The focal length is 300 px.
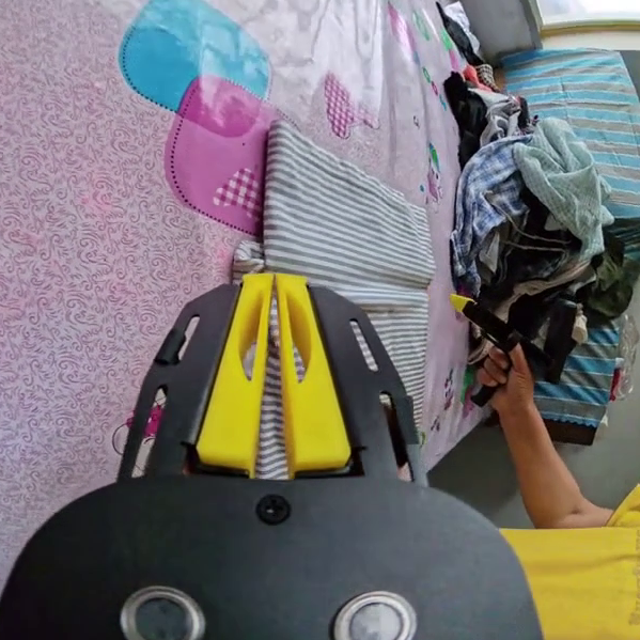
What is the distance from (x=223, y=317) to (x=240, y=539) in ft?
0.219

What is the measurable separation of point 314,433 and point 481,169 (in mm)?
863

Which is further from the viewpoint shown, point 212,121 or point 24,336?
point 212,121

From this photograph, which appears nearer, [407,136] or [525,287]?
[407,136]

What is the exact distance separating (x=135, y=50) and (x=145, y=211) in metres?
0.137

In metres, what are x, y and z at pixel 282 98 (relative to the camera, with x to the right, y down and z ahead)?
(-0.030, -0.228, 0.258)

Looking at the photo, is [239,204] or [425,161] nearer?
[239,204]

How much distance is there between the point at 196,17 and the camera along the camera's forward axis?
0.549ft

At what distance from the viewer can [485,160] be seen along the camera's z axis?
691 millimetres

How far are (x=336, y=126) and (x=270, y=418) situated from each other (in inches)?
13.32

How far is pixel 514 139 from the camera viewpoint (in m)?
0.683

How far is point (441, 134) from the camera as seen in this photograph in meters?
0.621

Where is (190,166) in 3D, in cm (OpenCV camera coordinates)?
(-9.8, -12.0, 20.1)

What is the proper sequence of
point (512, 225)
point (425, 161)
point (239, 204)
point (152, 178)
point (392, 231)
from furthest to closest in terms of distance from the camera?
point (512, 225) → point (425, 161) → point (392, 231) → point (239, 204) → point (152, 178)

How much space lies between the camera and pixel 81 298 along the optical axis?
15.9cm

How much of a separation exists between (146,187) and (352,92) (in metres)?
0.322

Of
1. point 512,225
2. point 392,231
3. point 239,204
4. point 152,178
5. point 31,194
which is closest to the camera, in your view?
point 31,194

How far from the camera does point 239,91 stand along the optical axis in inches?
8.65

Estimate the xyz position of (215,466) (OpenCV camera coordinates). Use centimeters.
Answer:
(-2.3, 3.5, 6.3)

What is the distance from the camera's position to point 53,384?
0.149 m

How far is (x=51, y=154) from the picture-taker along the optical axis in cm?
12.3

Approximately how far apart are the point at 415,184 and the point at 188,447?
0.545m

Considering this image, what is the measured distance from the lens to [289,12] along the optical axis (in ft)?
0.802
